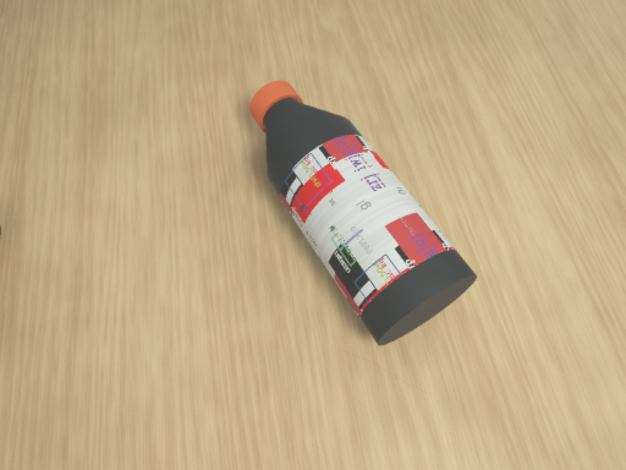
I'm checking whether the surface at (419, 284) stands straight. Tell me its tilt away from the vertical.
approximately 80°
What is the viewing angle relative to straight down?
approximately 26°
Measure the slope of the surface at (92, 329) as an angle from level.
approximately 0°
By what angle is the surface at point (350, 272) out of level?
approximately 58°
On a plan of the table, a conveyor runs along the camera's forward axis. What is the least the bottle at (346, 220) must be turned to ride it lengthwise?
approximately 27°
